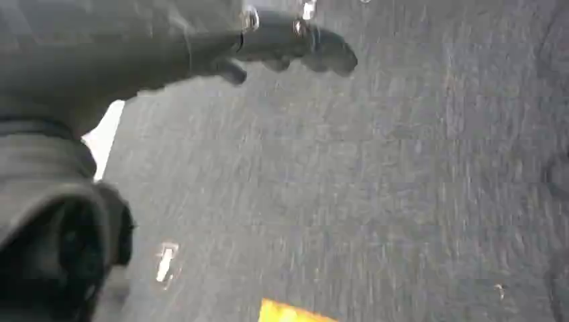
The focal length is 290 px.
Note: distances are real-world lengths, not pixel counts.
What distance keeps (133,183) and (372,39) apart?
3.728 feet

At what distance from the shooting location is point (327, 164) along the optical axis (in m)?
0.75

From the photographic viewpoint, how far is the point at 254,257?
0.80 meters

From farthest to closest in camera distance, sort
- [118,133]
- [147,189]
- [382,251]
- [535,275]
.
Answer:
[118,133]
[147,189]
[382,251]
[535,275]

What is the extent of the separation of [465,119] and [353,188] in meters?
0.27

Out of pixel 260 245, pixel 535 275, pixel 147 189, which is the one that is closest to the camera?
pixel 535 275

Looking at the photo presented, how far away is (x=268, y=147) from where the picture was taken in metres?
0.91

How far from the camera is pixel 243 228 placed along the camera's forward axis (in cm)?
86.7

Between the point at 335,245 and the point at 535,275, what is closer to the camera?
the point at 535,275

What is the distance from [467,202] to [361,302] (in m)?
0.29

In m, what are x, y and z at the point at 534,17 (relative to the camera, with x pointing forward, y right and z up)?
(0.540, 0.465, 0.275)

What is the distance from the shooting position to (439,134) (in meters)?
0.59

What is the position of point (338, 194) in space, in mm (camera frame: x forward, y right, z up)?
(704, 120, -81)

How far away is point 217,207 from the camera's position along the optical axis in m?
0.97

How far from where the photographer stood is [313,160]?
0.78 meters

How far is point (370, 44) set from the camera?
2.491 ft

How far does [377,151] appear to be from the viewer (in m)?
0.67

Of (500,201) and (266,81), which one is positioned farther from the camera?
(266,81)

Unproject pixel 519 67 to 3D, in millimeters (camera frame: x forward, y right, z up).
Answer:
(534, 433, 177)

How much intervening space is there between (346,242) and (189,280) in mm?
538

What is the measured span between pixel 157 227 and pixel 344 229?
2.466ft

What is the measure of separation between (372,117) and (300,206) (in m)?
0.29
